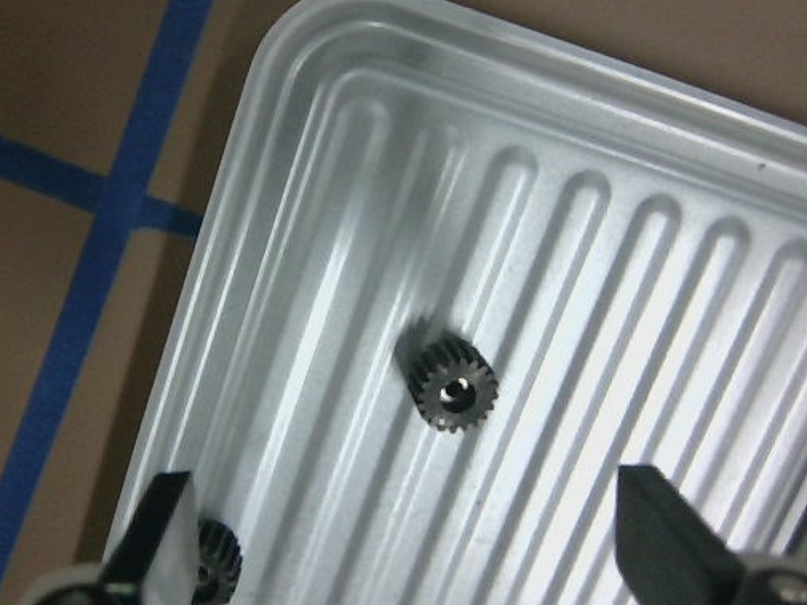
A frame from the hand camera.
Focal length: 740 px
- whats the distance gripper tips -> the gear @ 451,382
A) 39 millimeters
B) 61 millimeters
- A) 39 millimeters
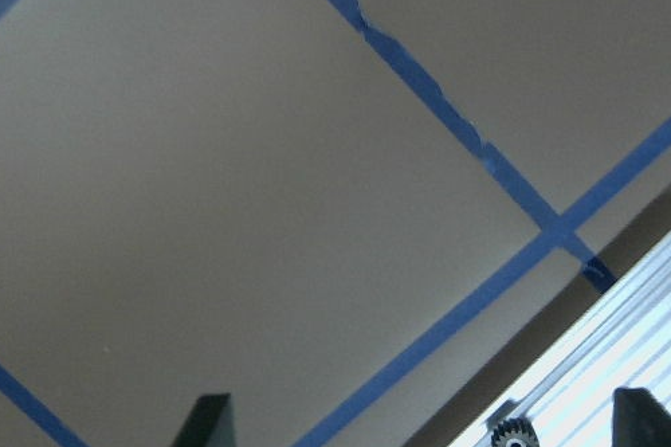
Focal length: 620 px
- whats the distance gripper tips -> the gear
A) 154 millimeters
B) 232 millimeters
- A) 154 millimeters
